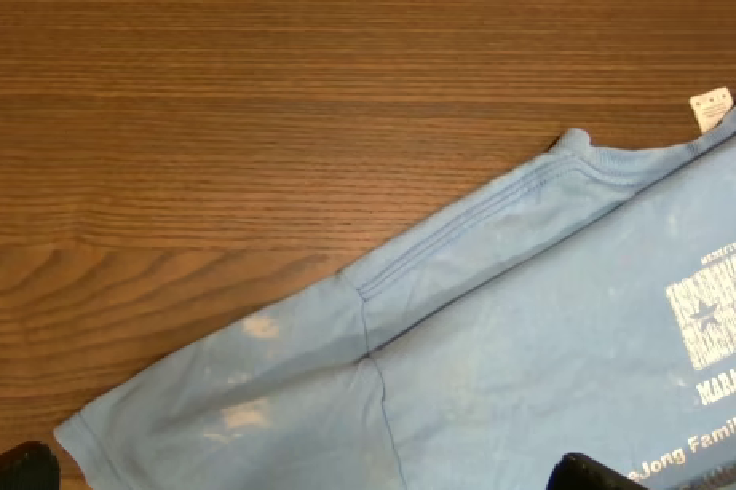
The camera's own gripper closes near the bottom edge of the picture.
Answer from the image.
<question>How far is the fingertip position from the white size tag seen at (714,102)?</question>
<answer>approx. 35.9 centimetres</answer>
<question>What distance lies between the fabric seen at (580,318) and the tips of the gripper?</question>
<answer>approx. 25.0 centimetres</answer>
